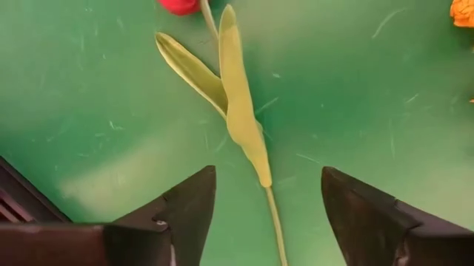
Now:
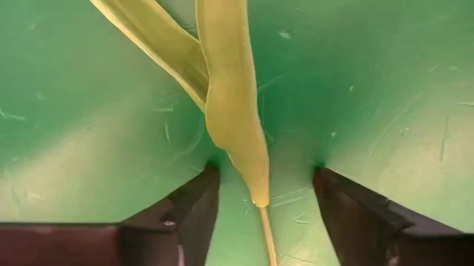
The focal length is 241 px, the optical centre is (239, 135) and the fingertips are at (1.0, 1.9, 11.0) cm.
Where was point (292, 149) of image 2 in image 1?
[287, 146]
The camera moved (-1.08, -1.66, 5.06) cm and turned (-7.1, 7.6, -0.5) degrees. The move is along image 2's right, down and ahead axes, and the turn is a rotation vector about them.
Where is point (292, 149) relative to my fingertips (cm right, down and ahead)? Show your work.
Match in image 1: (287, 146)
Lens distortion: small
Corrected for the turn = (287, 146) rotated by (7.1, -7.6, 0.5) degrees = (254, 116)
Shift in x = 254 - 292 = -38 px
Pixels from centre = 254 - 239 = 15 px
Depth = (focal length × move right - pixels from centre × move ahead) / shift = (241 × (-1.08) - 15 × 5.06) / (-38) = (-260.28 - 75.9) / (-38) = -336.18 / (-38) = 8.8 cm
Right of the camera = (x - centre x) × depth / focal length = (292 - 239) × 8.8 / 241 = 1.9 cm
Down from the camera = (y - centre y) × depth / focal length = (149 - 135) × 8.8 / 241 = 0.5 cm
Offset = (right, down, depth) - fingertips = (1.9, 0.5, 8.8) - (1.0, 1.9, 11.0) = (0.9, -1.4, -2.2) cm
Between the fingers? no
